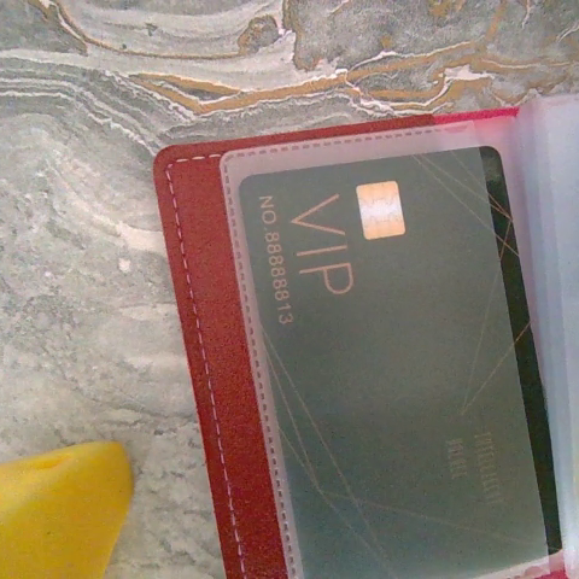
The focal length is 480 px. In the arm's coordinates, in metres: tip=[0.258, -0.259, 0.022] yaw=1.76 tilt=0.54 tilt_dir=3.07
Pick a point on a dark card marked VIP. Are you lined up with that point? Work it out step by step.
Dark card marked VIP: at (386, 386)
Where the gripper would land: (363, 468)
Offset right in the image ≈ 0.004 m
Offset up in the image ≈ 0.017 m
Image right, in the arm's axes = (cos(yaw), sin(yaw)) = (cos(1.76), sin(1.76)) = (-0.188, 0.982)
Image up, in the arm's axes = (-sin(yaw), cos(yaw)) = (-0.982, -0.188)
Move = offset right × image right + offset up × image up = 0.004 × (-0.188, 0.982) + 0.017 × (-0.982, -0.188) = (-0.017, 0.001) m
Goal = tip + move = (0.258, -0.259) + (-0.017, 0.001) = (0.241, -0.258) m
Distance to move = √((-0.017)² + 0.001²) = 0.017 m
Lined up (within 0.02 m)? 0.017 < 0.02, so yes
